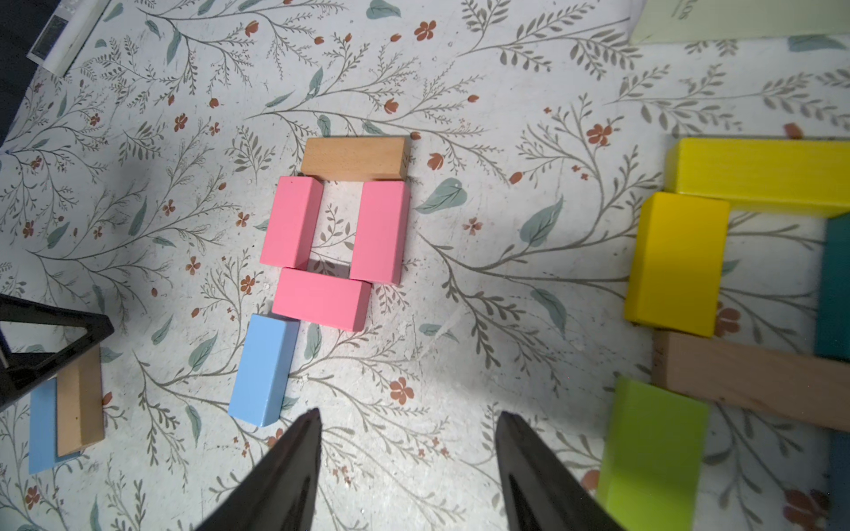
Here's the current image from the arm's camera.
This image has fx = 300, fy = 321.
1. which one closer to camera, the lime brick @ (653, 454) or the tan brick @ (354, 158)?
lime brick
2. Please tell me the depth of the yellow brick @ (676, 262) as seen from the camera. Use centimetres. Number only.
13.9
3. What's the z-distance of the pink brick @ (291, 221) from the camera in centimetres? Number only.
20.5
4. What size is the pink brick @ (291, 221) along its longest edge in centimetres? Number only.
6.0
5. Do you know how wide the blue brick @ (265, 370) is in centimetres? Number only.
3.2
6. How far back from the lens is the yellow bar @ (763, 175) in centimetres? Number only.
13.6
